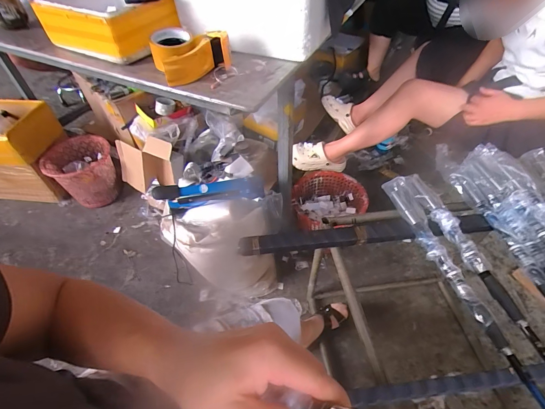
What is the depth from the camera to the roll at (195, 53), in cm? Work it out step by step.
Edge pixels: (152, 57), (230, 57)
Real size across the line of sight: about 17.1 cm
Size in pixels = 230 - 152 = 78 px
Focal length: about 300 px
Distance from the camera = focal length * real size / size in pixels = 300 * 17.1 / 78 = 65.8 cm
